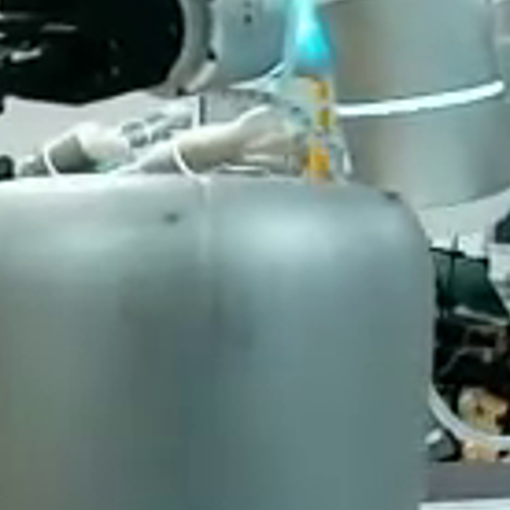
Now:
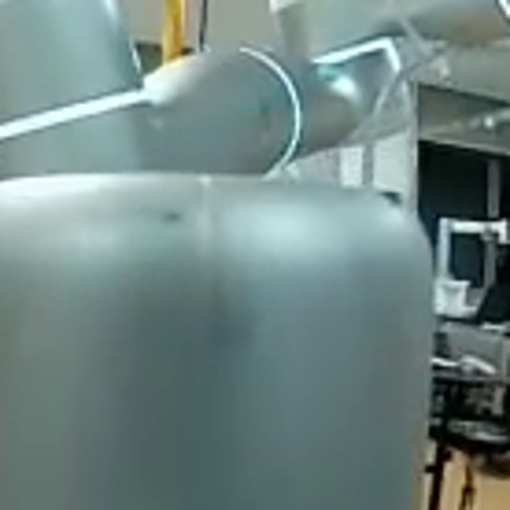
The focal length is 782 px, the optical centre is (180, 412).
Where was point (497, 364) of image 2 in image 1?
out of view
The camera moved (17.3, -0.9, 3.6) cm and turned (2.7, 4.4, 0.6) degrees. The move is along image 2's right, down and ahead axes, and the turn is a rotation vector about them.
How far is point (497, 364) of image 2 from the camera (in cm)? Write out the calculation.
Same point in image 1: out of view, so can't triangulate
Estimated depth ~ 418.9 cm
